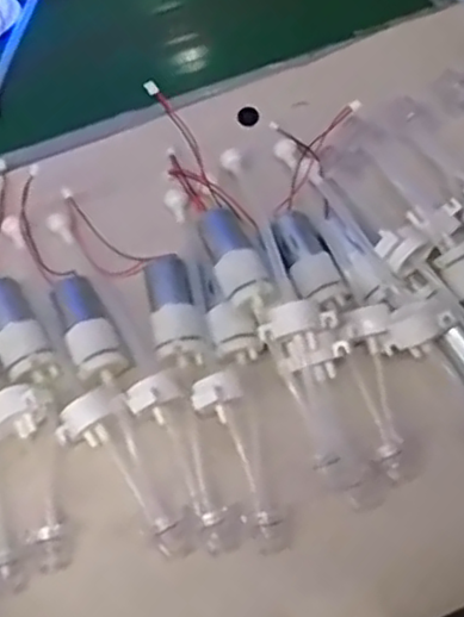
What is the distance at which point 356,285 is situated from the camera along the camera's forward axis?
43.2cm

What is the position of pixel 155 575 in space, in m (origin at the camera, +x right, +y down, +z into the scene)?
(-0.039, 0.140, 0.418)

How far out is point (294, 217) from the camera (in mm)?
455

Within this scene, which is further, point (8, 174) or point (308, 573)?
point (8, 174)

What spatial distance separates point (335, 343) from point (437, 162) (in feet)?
0.453

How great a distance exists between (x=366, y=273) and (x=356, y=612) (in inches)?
7.09

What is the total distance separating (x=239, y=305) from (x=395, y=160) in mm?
135

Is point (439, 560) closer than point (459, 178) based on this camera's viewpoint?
Yes

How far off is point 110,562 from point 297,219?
21.5 cm

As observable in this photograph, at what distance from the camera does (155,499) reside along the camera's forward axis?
418 millimetres

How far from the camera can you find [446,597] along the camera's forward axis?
401 millimetres

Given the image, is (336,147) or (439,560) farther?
(336,147)

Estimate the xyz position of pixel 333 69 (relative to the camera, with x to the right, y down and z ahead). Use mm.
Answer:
(66, -154, 483)

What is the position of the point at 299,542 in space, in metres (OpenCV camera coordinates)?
(0.037, 0.124, 0.413)

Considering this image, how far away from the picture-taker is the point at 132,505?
16.58 inches

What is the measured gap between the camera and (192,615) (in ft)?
1.352

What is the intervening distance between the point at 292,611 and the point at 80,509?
12.5 cm

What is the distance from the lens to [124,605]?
0.415 metres

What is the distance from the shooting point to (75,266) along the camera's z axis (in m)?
0.461

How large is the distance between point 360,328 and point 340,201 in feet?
0.265

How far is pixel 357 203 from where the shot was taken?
17.45 inches
